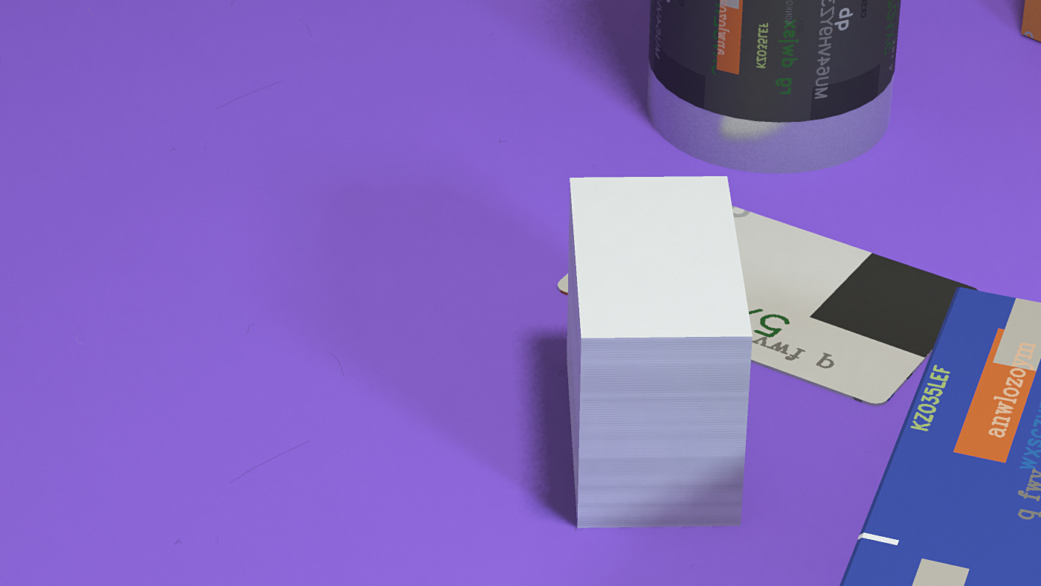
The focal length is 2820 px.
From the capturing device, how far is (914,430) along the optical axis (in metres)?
0.555

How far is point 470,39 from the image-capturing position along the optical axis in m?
0.762

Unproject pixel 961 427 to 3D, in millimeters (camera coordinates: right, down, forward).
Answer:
(87, 26, 556)

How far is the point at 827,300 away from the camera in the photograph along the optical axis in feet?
2.162

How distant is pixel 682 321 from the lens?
1.865 feet

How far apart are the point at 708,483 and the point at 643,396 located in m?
0.027

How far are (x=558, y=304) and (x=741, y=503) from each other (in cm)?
9.0

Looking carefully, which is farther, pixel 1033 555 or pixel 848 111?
pixel 848 111

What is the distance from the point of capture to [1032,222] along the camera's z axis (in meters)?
0.688

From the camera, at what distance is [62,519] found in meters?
0.593

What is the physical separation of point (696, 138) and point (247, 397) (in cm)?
14.6

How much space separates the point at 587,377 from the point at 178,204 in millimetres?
163

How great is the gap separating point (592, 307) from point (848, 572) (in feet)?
0.279

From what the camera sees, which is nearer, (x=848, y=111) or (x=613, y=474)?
(x=613, y=474)

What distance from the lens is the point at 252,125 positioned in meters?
0.725

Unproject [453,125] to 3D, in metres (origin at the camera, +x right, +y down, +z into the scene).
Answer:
(-0.017, -0.043, 0.725)

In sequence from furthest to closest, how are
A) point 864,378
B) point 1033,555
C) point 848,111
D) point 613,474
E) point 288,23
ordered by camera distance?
point 288,23
point 848,111
point 864,378
point 613,474
point 1033,555

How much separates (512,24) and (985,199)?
0.480 feet

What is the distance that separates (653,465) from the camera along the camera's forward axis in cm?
58.2

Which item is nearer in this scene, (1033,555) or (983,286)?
(1033,555)

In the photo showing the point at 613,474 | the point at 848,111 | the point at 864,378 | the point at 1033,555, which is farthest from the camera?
the point at 848,111

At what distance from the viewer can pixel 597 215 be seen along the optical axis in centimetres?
60.1

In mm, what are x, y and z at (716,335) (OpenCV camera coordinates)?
(39, 8, 565)
